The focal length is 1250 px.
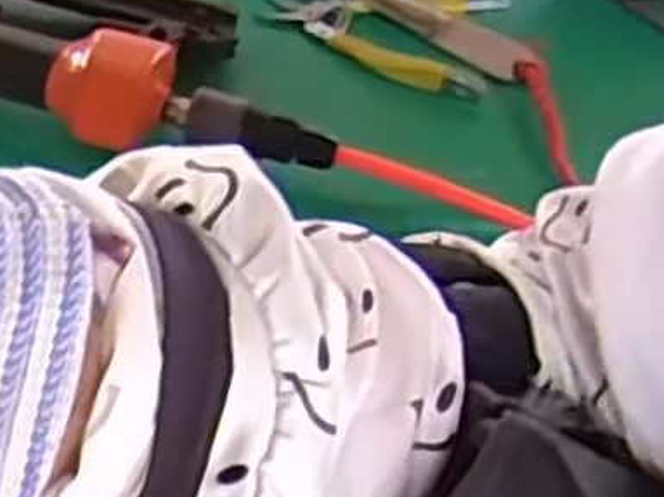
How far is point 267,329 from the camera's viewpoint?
209 mm

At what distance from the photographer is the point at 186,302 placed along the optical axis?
20.1cm

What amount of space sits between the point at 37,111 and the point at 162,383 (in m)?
0.46

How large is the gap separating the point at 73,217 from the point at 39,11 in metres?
0.55

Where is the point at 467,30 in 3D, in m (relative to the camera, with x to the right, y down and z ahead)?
(0.075, -0.124, 0.732)

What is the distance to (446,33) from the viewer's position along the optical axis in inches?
28.75

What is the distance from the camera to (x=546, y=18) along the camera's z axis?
0.76 metres

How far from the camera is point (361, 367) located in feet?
0.76

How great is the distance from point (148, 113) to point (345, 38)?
15.4 cm

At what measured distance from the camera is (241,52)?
715mm

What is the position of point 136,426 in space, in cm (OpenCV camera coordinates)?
(-2.9, 2.7, 18.8)

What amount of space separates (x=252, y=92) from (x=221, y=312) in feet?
1.58

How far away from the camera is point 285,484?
20.4cm

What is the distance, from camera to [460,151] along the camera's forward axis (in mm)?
653

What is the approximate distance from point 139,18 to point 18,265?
1.779 feet

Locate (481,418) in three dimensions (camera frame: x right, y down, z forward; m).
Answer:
(0.027, 0.032, 0.249)

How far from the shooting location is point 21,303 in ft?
0.55
